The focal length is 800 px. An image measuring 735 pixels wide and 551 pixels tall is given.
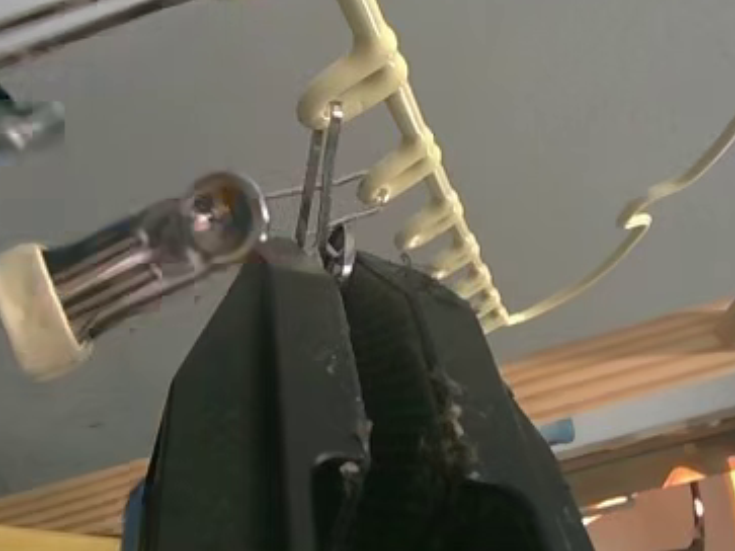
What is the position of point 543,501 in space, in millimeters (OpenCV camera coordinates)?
(14, 18, 68)

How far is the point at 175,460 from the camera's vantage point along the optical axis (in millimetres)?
63

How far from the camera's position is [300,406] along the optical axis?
0.066 metres

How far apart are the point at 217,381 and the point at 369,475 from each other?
0.015 m

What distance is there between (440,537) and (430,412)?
10mm

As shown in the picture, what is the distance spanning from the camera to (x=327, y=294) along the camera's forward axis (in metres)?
0.080

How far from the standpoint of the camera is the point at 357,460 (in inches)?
2.60

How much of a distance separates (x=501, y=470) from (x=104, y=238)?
6.6 centimetres

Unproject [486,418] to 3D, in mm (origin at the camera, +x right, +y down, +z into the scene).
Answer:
(10, 12, 72)

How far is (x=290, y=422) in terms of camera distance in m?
0.065

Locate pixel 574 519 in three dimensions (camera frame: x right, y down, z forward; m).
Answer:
(0.017, 0.020, 0.070)

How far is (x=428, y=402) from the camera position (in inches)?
2.82

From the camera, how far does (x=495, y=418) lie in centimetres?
7.2

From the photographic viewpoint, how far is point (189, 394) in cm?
6.9

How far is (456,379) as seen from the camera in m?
0.074
